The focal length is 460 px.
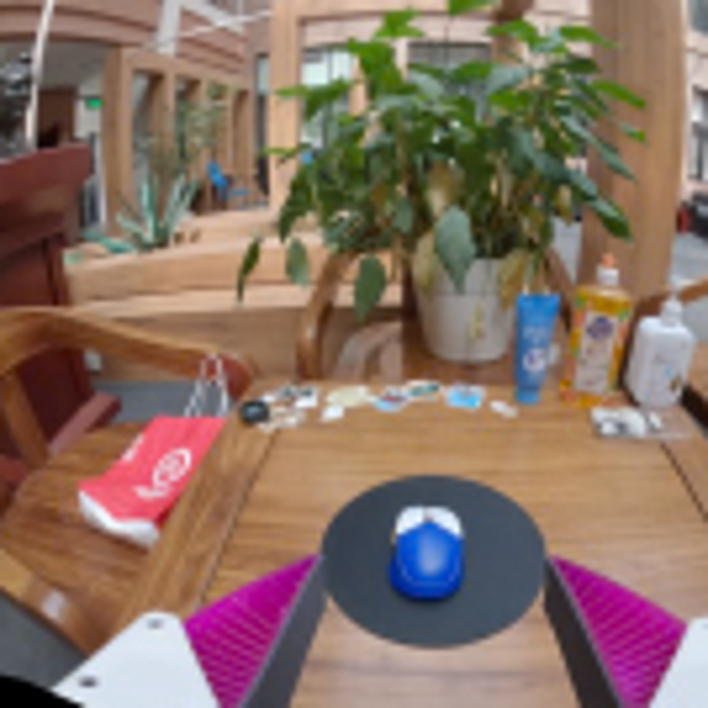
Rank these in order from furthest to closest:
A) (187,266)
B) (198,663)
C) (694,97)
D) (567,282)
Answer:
(694,97), (187,266), (567,282), (198,663)

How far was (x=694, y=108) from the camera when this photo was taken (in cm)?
511.2

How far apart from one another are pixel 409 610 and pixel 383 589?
3.2 centimetres

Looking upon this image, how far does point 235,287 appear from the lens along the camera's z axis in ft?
7.35

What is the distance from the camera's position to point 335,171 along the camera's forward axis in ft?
3.88

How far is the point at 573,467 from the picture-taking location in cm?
48.9

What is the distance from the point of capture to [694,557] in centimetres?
33.3

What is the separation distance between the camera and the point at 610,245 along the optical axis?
1.51m

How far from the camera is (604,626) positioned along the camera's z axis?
0.09 meters

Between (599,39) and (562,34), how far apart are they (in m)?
0.08

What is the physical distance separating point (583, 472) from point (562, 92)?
825 millimetres

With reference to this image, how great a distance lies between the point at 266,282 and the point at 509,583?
6.335 feet

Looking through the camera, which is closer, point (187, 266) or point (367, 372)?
point (367, 372)

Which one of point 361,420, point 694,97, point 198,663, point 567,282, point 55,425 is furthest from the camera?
point 694,97

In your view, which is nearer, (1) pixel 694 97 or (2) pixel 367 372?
(2) pixel 367 372

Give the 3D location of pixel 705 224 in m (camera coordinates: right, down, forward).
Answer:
(5.028, -2.089, 5.167)

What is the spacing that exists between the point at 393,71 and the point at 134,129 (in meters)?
5.82

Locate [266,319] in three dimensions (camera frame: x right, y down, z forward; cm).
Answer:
(-33.8, -13.5, 175.7)

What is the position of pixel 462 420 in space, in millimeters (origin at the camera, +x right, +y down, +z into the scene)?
(144, 88, 603)

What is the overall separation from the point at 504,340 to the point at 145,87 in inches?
252.01

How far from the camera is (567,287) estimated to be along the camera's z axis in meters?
1.04

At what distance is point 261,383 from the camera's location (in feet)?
2.40

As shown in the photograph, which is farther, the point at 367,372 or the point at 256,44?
the point at 256,44
